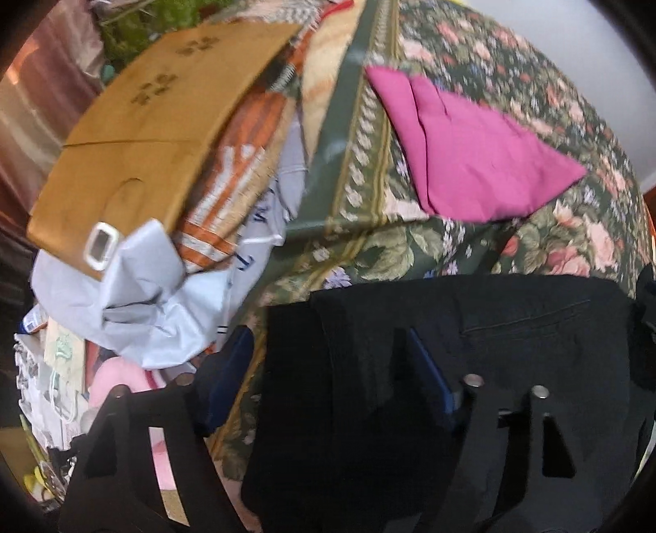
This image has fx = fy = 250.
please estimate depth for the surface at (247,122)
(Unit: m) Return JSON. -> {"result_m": 0.262}
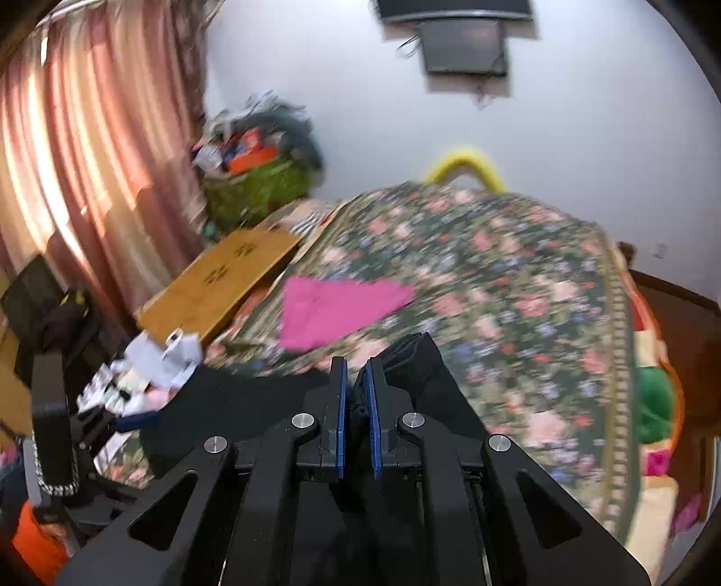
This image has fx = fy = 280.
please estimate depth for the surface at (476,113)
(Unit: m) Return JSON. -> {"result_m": 1.012}
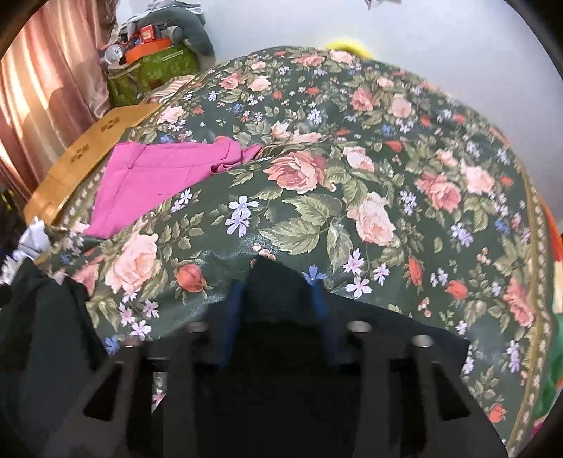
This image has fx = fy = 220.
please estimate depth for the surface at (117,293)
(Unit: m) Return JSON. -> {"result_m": 0.118}
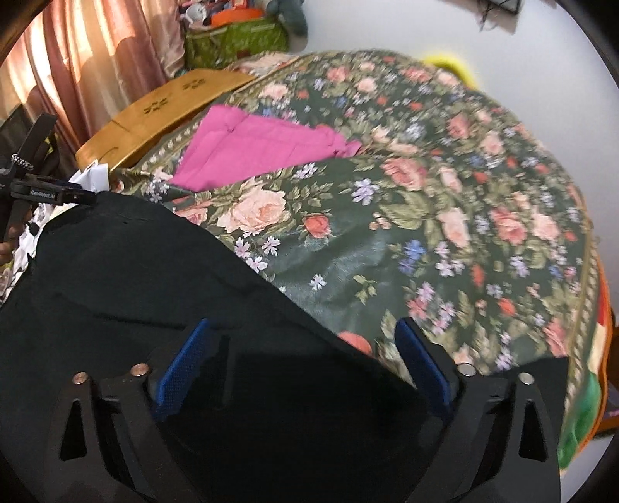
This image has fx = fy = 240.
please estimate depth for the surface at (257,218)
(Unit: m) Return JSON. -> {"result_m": 0.181}
